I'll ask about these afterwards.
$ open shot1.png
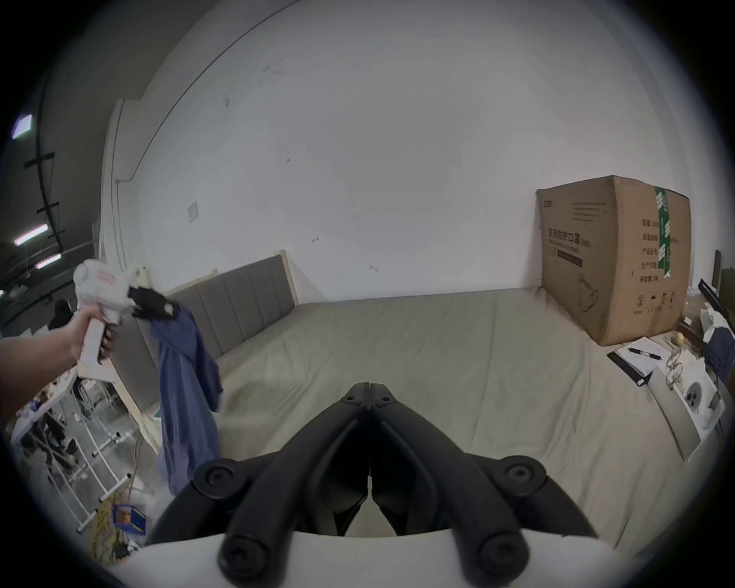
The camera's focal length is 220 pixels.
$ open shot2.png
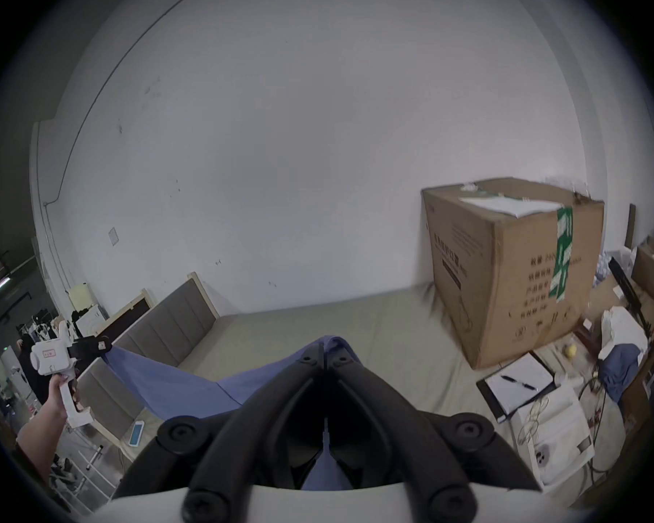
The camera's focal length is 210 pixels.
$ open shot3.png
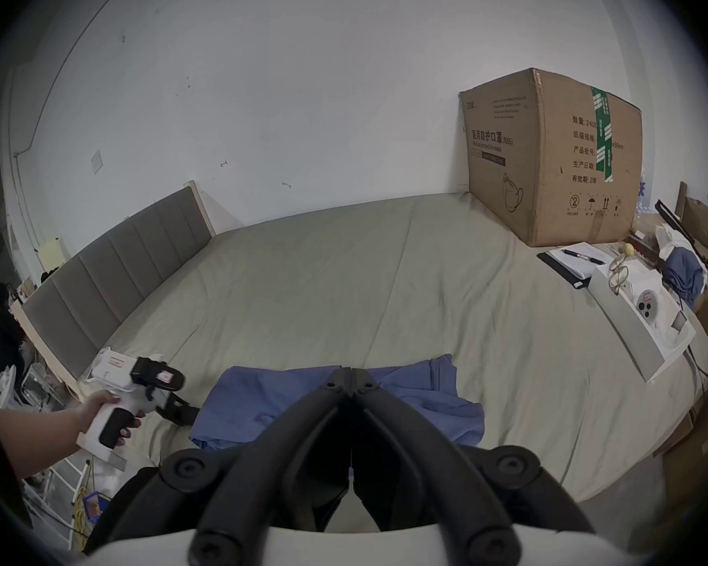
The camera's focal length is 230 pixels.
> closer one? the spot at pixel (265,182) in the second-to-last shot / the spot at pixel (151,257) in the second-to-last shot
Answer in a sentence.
Between the spot at pixel (265,182) in the second-to-last shot and the spot at pixel (151,257) in the second-to-last shot, the one more in the foreground is the spot at pixel (265,182) in the second-to-last shot.
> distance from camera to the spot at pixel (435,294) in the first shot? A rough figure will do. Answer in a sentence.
The spot at pixel (435,294) in the first shot has a depth from the camera of 110 cm.
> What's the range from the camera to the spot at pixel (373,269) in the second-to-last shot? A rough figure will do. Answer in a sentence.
The spot at pixel (373,269) in the second-to-last shot sits 109 cm from the camera.
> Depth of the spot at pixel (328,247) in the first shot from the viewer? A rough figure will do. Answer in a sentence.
The spot at pixel (328,247) in the first shot sits 127 cm from the camera.
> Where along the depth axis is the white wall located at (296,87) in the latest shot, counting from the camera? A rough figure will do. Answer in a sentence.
Looking through the camera, the white wall located at (296,87) in the latest shot is about 81 cm away.
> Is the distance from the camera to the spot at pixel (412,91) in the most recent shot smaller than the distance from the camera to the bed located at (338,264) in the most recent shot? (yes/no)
No
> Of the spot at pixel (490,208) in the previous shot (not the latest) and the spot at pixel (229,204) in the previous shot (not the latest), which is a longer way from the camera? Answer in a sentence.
Measured from the camera, the farther of the spot at pixel (490,208) in the previous shot (not the latest) and the spot at pixel (229,204) in the previous shot (not the latest) is the spot at pixel (229,204) in the previous shot (not the latest).
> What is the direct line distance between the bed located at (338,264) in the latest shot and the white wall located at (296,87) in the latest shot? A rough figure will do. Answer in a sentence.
The estimated distance from the white wall located at (296,87) in the latest shot to the bed located at (338,264) in the latest shot is 90 cm.
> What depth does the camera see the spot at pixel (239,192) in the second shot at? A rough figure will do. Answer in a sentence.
Measured from the camera, the spot at pixel (239,192) in the second shot is 103 cm away.
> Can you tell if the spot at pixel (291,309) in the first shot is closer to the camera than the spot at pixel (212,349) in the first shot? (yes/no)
No
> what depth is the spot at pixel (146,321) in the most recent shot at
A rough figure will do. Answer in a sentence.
The range from the camera to the spot at pixel (146,321) in the most recent shot is 61 cm.
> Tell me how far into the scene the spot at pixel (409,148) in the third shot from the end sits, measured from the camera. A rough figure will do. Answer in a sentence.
From where the picture was taken, the spot at pixel (409,148) in the third shot from the end is about 93 cm away.
